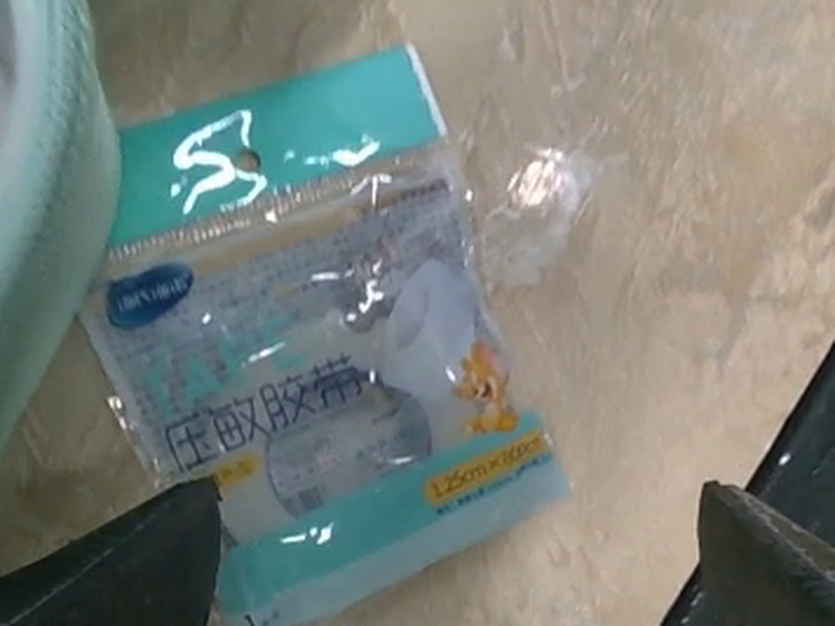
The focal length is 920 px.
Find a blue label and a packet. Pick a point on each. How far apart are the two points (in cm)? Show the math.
Blue label: pixel (141, 296), depth ≈ 16.8 cm
Packet: pixel (296, 341), depth ≈ 17.6 cm
Gap in the image plane ≈ 2.8 cm
Depth gap = 17.6 - 16.8 = 0.8 cm
Distance = sqrt(gap in the image plane^2 + depth gap^2) = sqrt(2.8^2 + 0.8^2) = 2.9 cm
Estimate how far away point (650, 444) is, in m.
0.210
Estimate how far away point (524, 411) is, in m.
0.185
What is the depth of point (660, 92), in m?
0.209
